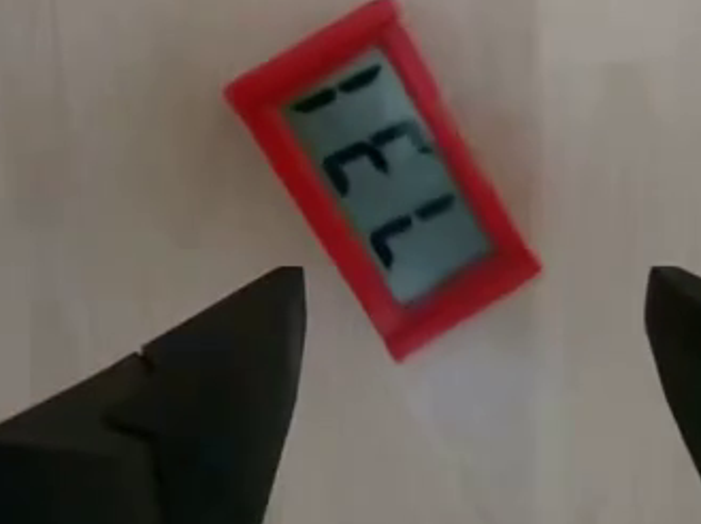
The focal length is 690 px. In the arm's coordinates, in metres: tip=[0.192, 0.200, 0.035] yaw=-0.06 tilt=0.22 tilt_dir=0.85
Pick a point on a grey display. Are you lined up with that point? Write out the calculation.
Grey display: pixel (384, 177)
Spot straight below the gripper: (440, 241)
Error right in the picture ≈ -0.012 m
Error up in the picture ≈ 0.013 m
Picture right, in the arm's axes = (cos(yaw), sin(yaw)) = (cos(-0.06), sin(-0.06)) = (0.998, -0.060)
Picture up, in the arm's axes = (-sin(yaw), cos(yaw)) = (0.060, 0.998)
Move = error right × picture right + error up × picture up = -0.012 × (0.998, -0.060) + 0.013 × (0.060, 0.998) = (-0.011, 0.014) m
Target = tip + move = (0.192, 0.200) + (-0.011, 0.014) = (0.181, 0.214) m
Distance to move = √((-0.011)² + 0.014²) = 0.018 m
Lined up (within 0.02 m)? 0.018 < 0.02, so yes
